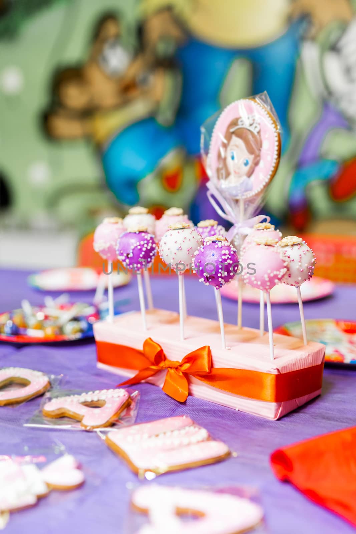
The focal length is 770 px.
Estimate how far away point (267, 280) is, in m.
0.701
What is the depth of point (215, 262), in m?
0.719
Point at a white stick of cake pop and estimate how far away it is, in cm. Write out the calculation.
Location: (265, 273)
Opposite edges: (261, 236), (272, 359)
Size in pixels = sqrt((272 - 261)^2 + (359 - 236)^2) = 123 px
True size: about 11.2 cm
Distance from the camera = focal length * true size / size in pixels = 770 * 11.2 / 123 = 70.1 cm
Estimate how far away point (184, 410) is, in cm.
74.2
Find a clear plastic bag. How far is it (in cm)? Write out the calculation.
Location: (241, 161)
Opposite edges: (237, 250), (247, 98)
Size in pixels = sqrt((247 - 237)^2 + (250 - 98)^2) = 152 px
True size: about 15.9 cm
Distance from the camera = focal length * true size / size in pixels = 770 * 15.9 / 152 = 80.5 cm
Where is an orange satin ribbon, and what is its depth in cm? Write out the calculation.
Location: (209, 374)
Opposite edges: (98, 356), (319, 388)
Size in pixels = sqrt((319 - 98)^2 + (388 - 356)^2) = 223 px
True size: about 21.7 cm
Distance from the camera = focal length * true size / size in pixels = 770 * 21.7 / 223 = 74.9 cm
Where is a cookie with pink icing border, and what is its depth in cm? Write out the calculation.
Location: (166, 445)
Opposite edges: (106, 443), (228, 447)
Size in pixels = sqrt((228 - 106)^2 + (447 - 443)^2) = 122 px
True size: about 10.3 cm
Distance from the camera = focal length * true size / size in pixels = 770 * 10.3 / 122 = 65.0 cm
